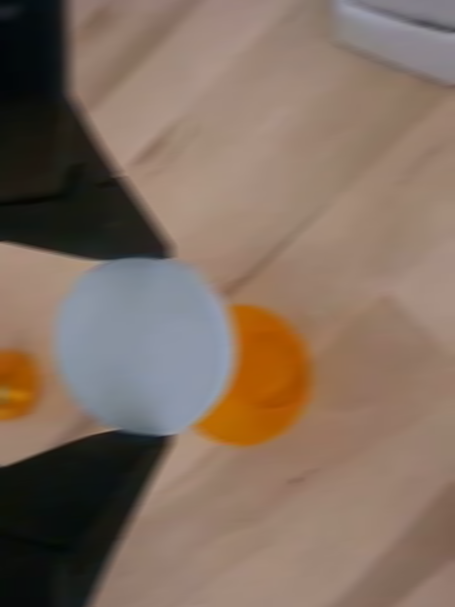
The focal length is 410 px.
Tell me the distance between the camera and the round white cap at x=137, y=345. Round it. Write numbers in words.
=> Four inches.
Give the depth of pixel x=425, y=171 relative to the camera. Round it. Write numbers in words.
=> Seven inches.
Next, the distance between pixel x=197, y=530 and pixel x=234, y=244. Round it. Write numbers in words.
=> Five inches.
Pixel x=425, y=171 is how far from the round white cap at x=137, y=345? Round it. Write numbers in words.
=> Six inches.
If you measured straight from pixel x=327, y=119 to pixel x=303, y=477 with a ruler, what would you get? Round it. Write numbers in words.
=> Six inches.
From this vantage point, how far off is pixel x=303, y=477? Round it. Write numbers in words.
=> Seven inches.
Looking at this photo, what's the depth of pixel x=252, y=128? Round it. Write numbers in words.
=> Eight inches.
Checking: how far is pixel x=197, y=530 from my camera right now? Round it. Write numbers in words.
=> Seven inches.
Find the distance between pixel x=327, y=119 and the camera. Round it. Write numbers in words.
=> Eight inches.
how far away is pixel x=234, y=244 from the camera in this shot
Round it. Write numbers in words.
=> Eight inches.
